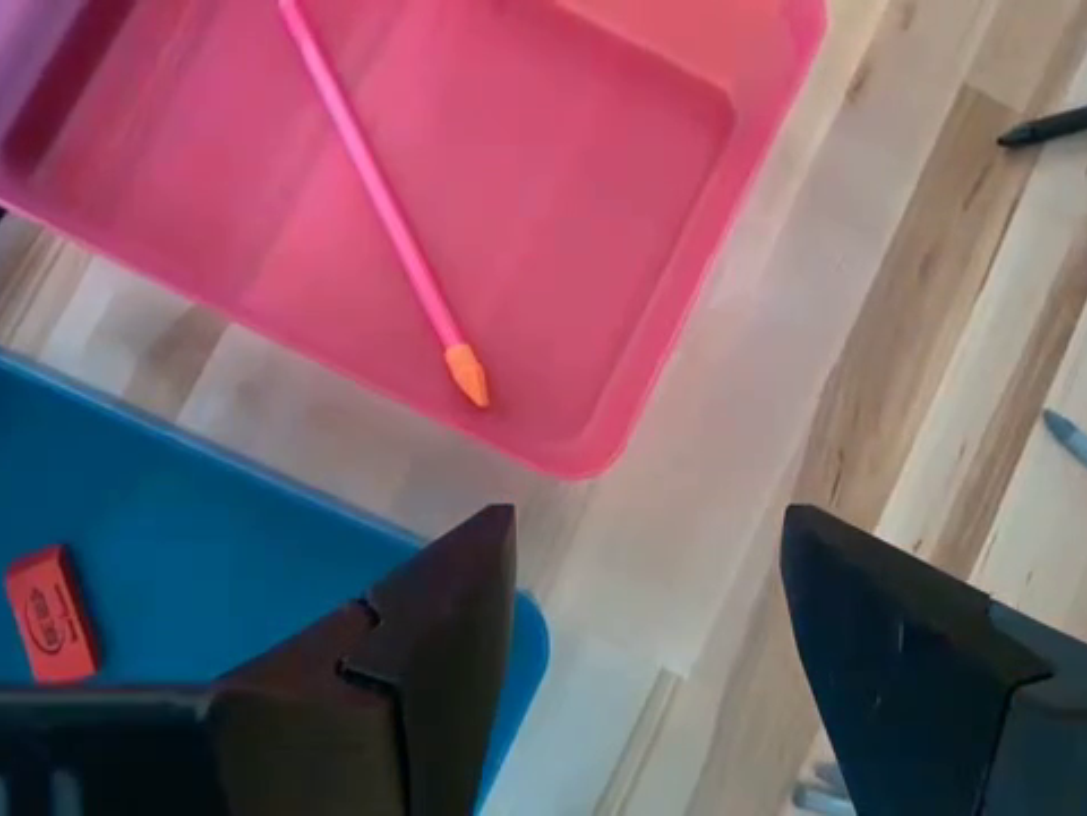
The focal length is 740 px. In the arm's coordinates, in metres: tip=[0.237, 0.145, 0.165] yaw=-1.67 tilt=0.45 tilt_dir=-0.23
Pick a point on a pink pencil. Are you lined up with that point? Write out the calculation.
Pink pencil: pixel (399, 236)
Spot straight below the gripper: (597, 508)
Offset right in the image ≈ -0.078 m
Offset up in the image ≈ 0.107 m
Image right, in the arm's axes = (cos(yaw), sin(yaw)) = (cos(-1.67), sin(-1.67)) = (-0.099, -0.995)
Image up, in the arm's axes = (-sin(yaw), cos(yaw)) = (0.995, -0.099)
Move = offset right · image right + offset up · image up = -0.078 · (-0.099, -0.995) + 0.107 · (0.995, -0.099) = (0.114, 0.067) m
Goal = tip + move = (0.237, 0.145) + (0.114, 0.067) = (0.351, 0.212) m
Length of the move = √(0.114² + 0.067²) = 0.132 m
Lined up (within 0.02 m)? 0.132 ≥ 0.02, so no
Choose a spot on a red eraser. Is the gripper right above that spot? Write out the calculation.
Red eraser: pixel (50, 613)
Spot straight below the gripper: (597, 508)
Offset right in the image ≈ -0.200 m
Offset up in the image ≈ -0.036 m
Image right, in the arm's axes = (cos(yaw), sin(yaw)) = (cos(-1.67), sin(-1.67)) = (-0.099, -0.995)
Image up, in the arm's axes = (-sin(yaw), cos(yaw)) = (0.995, -0.099)
Move = offset right · image right + offset up · image up = -0.200 · (-0.099, -0.995) + (-0.036) · (0.995, -0.099) = (-0.016, 0.203) m
Goal = tip + move = (0.237, 0.145) + (-0.016, 0.203) = (0.221, 0.348) m
Length of the move = √((-0.016)² + 0.203²) = 0.204 m
Lined up (within 0.02 m)? 0.204 ≥ 0.02, so no
